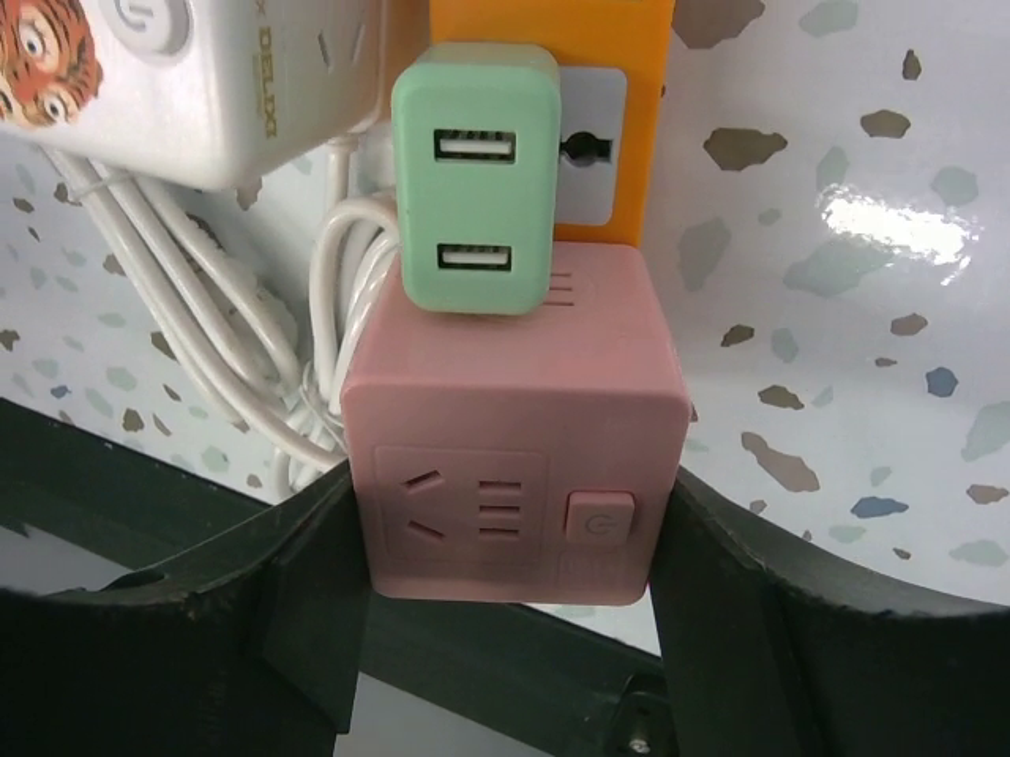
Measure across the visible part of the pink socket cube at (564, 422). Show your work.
Real size ≈ 5.7 cm
Edges: (344, 417), (686, 426)
Size in pixels = √((686 − 344)² + (426 − 417)²) = 342 px
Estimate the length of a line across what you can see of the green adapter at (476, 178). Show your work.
Real size ≈ 2.5 cm
Edges: (396, 178), (556, 178)
Size in pixels = 556 − 396 = 160 px
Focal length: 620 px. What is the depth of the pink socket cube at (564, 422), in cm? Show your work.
Depth = focal length × real size / size in pixels = 620 × 5.7 / 342 = 10.3 cm
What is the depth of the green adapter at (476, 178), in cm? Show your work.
Depth = focal length × real size / size in pixels = 620 × 2.5 / 160 = 9.7 cm
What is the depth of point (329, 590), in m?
0.10
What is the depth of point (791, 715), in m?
0.07
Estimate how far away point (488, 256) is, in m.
0.10
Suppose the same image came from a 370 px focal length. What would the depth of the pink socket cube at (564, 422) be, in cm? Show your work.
Depth = focal length × real size / size in pixels = 370 × 5.7 / 342 = 6.2 cm
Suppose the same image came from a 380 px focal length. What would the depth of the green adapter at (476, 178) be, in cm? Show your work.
Depth = focal length × real size / size in pixels = 380 × 2.5 / 160 = 5.9 cm
